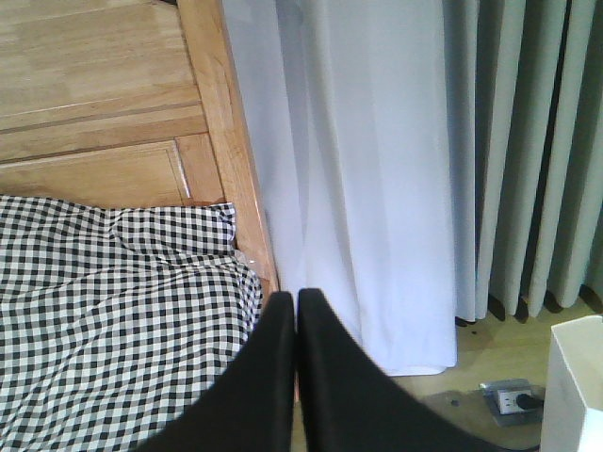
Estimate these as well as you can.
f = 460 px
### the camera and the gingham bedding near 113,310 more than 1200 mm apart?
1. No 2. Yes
1

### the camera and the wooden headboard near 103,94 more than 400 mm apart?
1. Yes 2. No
1

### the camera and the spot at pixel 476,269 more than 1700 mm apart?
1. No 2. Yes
1

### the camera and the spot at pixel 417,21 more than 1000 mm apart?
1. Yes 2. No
2

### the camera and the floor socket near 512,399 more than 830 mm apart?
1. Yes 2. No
1

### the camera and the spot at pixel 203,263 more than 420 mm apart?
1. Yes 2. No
1

